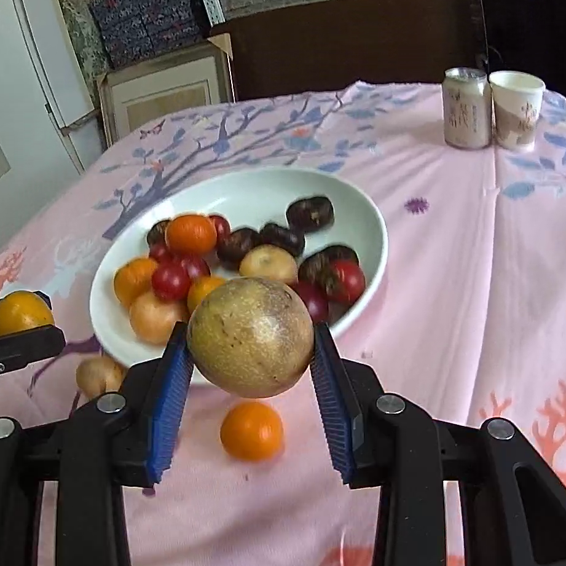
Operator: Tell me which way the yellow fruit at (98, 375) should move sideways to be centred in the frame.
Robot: right
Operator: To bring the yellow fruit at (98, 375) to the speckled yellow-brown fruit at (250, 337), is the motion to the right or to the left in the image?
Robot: right
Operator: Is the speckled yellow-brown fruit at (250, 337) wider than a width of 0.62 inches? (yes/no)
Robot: Yes.
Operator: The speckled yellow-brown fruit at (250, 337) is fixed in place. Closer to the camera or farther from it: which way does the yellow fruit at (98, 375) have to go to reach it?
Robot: closer
